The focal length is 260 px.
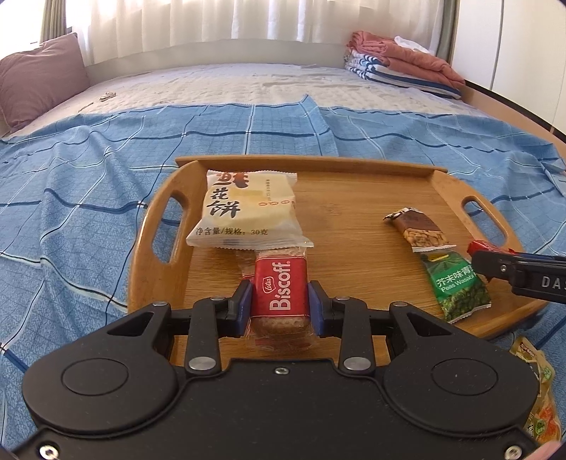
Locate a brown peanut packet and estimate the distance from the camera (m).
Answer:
(417, 228), 0.220 m

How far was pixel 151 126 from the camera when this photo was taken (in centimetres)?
42.5

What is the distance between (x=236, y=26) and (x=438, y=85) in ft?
3.475

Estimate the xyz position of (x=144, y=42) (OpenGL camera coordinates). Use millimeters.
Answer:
(-740, 980, -1040)

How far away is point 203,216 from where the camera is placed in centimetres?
19.6

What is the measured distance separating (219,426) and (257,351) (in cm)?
10.2

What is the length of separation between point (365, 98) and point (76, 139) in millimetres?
791

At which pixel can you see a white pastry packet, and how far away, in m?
(248, 209), 0.207 m

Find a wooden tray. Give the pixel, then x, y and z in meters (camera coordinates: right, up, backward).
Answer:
(354, 226), at (0.068, -0.003, -0.243)

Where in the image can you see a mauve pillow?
(39, 78)

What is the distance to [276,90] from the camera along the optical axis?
71.4 centimetres

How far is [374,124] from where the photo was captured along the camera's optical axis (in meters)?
0.481

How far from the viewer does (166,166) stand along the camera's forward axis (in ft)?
1.048

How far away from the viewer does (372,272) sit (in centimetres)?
20.2

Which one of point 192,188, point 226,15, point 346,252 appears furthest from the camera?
point 226,15

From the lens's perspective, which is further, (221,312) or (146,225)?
(146,225)

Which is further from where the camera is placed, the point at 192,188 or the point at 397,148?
the point at 397,148

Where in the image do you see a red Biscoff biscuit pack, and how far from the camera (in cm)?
[281, 290], 13.9 cm

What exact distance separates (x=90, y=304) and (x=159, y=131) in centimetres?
34.3

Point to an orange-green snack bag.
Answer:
[547, 407]

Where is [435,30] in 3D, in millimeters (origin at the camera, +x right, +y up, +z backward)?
(968, 1209, -1111)

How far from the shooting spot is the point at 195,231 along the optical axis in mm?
187

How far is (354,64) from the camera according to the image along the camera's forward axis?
118.7 centimetres
